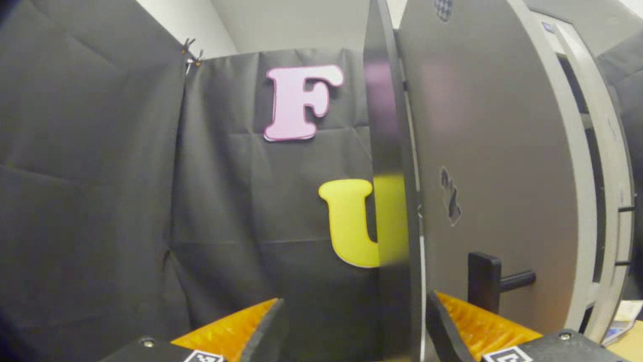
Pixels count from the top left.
(1) Along the viewing direction, how far away is the spot at (298, 59), in mm? Reply in plain English.
Solution: The estimated depth of the spot at (298, 59) from the camera is 1011 mm.
(2) If I'm looking through this camera, how far away is the spot at (313, 23), in mm? Reply in plain English.
Solution: The distance between the lens and the spot at (313, 23) is 2274 mm.
(3) Checking: how far is the spot at (213, 192) from my camera right now, in mm? Reply in plain English.
Solution: Seen from the camera, the spot at (213, 192) lies at a depth of 915 mm.
(4) What depth does the camera see the spot at (306, 20) at, in mm? Reply in plain English.
Solution: The spot at (306, 20) is at a depth of 2230 mm.
(5) If I'm looking through this camera, how far away is the spot at (398, 99), in mm? Reply in plain English.
Solution: The photo places the spot at (398, 99) at a depth of 387 mm.
(6) Which is further off, the spot at (422, 64) or the spot at (180, 199)? Reply in plain English.
Solution: Comparing how far the spot at (422, 64) and the spot at (180, 199) are from the camera, the farther is the spot at (180, 199).
(7) how far apart the spot at (213, 192) and the spot at (180, 199)
(Unit: mm) Reply in plain English.
Solution: Straight-line distance, the spot at (213, 192) to the spot at (180, 199): 148 mm.
